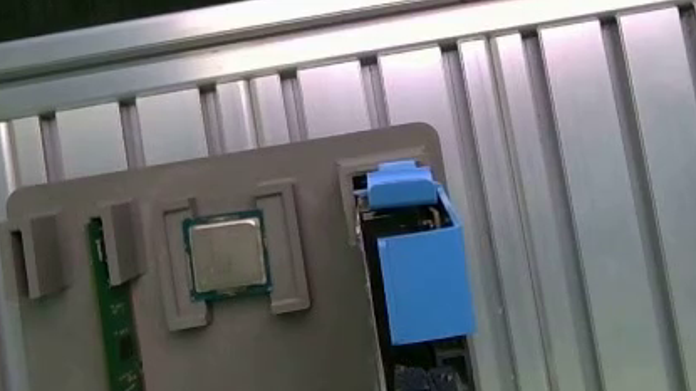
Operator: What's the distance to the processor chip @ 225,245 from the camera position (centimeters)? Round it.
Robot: 29 cm
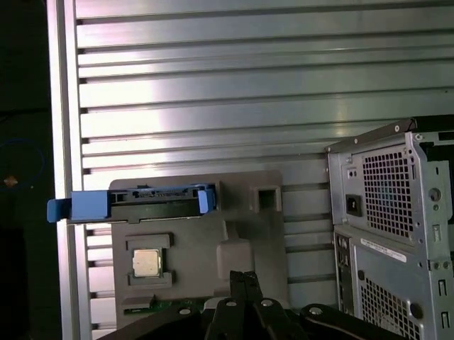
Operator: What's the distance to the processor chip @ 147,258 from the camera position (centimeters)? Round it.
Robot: 34 cm
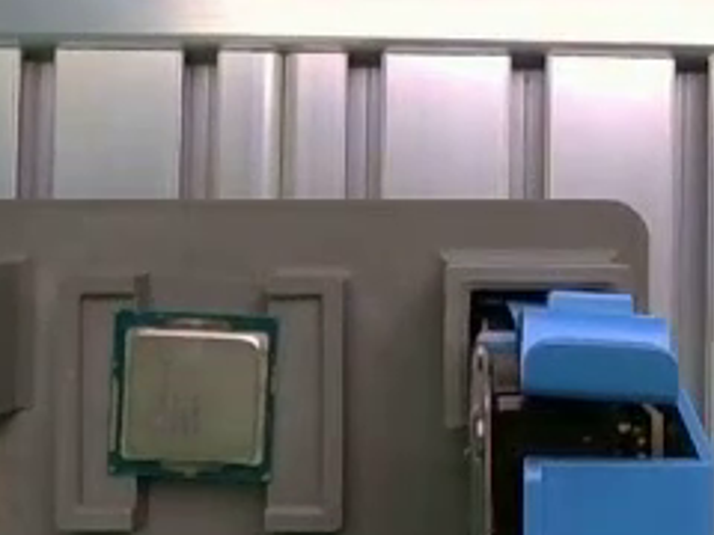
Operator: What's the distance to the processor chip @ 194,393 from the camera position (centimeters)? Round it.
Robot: 26 cm
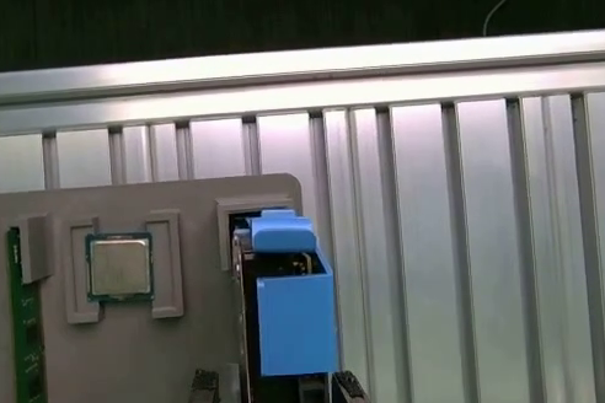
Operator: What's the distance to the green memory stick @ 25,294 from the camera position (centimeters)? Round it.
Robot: 26 cm
